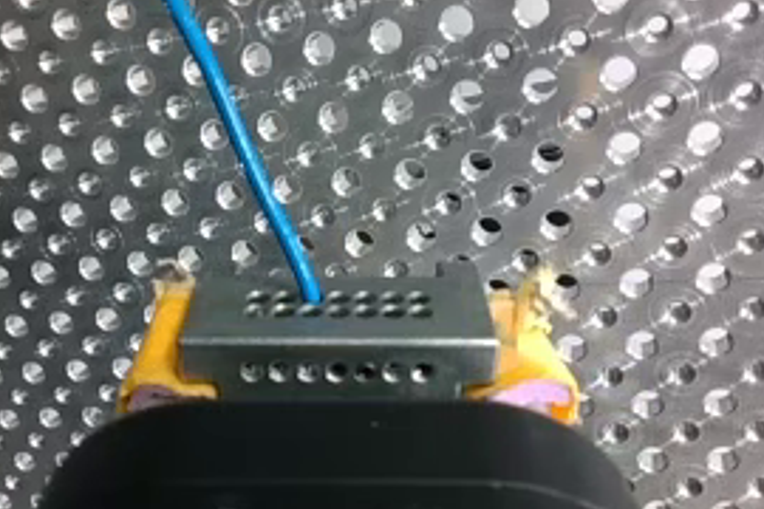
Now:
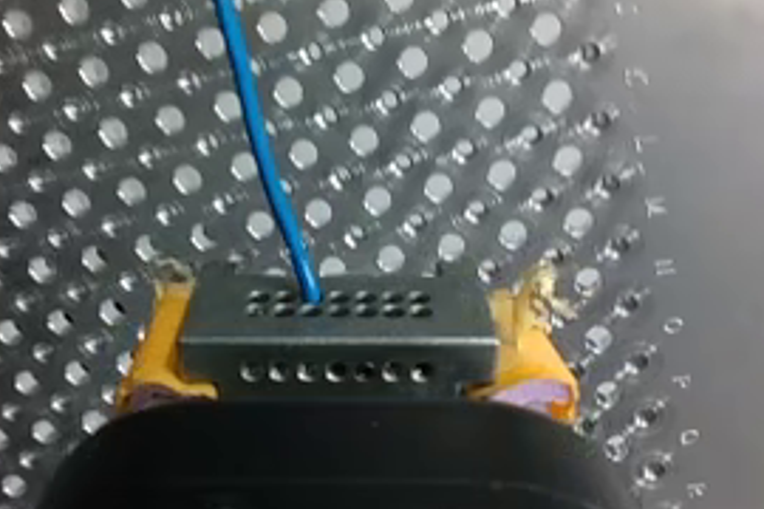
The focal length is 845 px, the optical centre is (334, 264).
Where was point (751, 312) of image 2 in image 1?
out of view
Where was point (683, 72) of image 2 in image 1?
out of view
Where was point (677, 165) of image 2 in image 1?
out of view
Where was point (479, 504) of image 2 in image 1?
on the gripper
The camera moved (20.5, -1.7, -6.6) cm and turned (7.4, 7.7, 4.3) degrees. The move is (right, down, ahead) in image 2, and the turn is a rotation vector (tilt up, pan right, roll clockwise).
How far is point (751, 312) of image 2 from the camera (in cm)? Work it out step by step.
Same point in image 1: out of view, so can't triangulate
Depth ≈ 26.9 cm
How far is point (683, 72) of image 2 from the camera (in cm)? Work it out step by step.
Same point in image 1: out of view, so can't triangulate
Depth ≈ 25.2 cm
